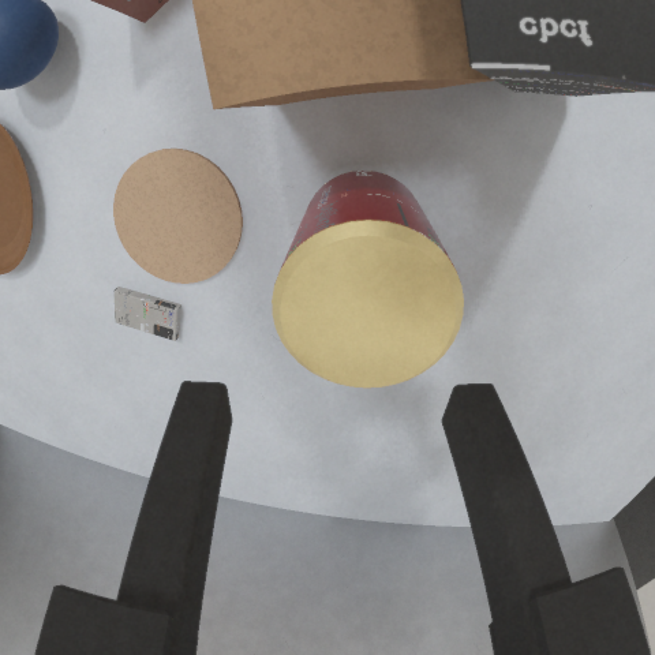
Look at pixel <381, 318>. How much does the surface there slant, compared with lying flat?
~0°
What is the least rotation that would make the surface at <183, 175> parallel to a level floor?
~0°
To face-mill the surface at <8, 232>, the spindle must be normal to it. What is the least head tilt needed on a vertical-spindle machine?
~1°
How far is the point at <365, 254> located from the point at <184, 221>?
~16cm
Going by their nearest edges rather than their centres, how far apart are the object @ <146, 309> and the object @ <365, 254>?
~11cm
